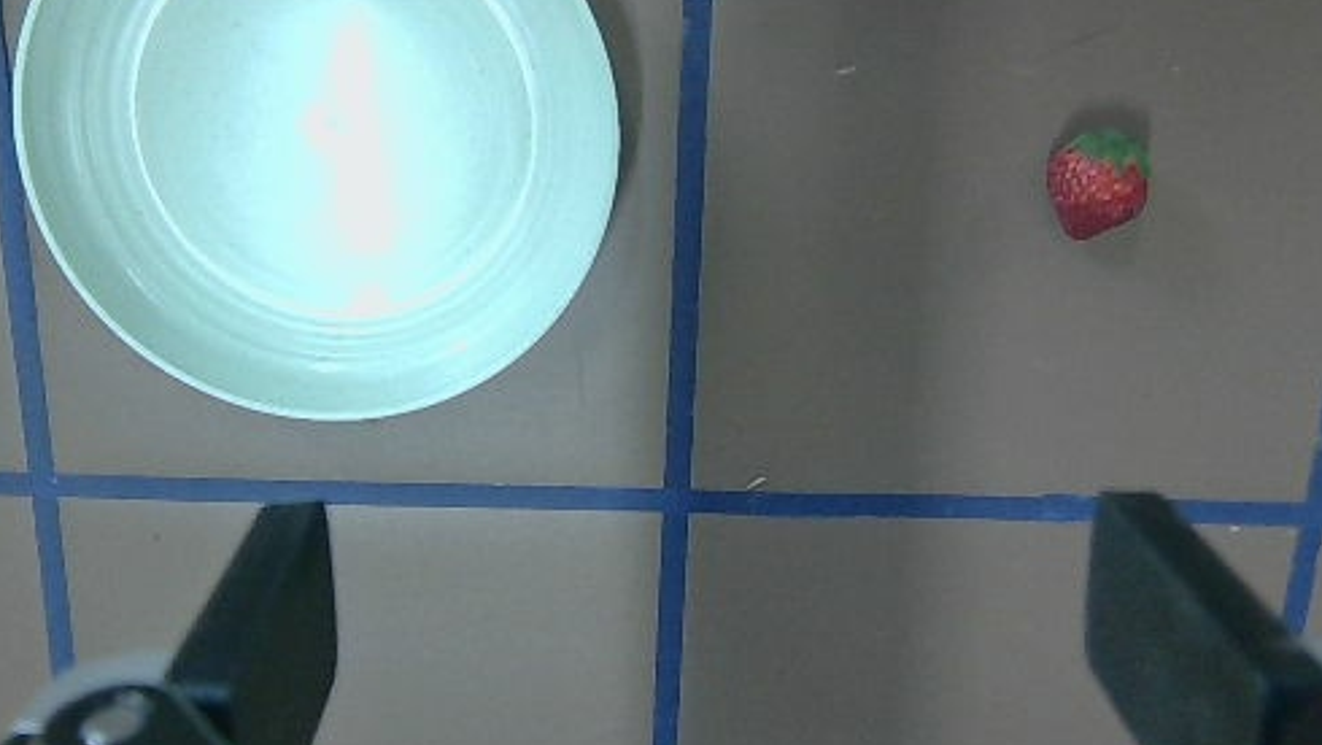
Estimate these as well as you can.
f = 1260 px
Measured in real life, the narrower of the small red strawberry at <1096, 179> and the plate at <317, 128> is the small red strawberry.
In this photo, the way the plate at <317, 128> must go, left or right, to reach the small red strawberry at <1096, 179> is right.
